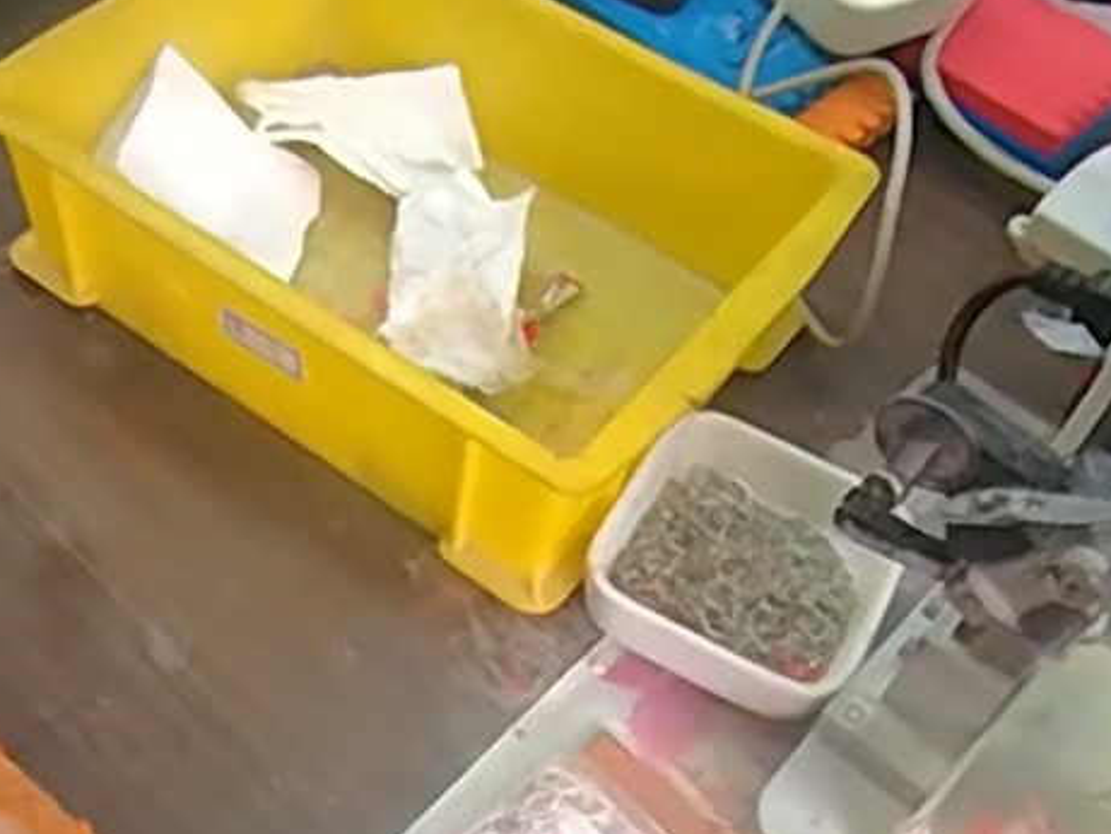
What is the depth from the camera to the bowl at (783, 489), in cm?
42.0
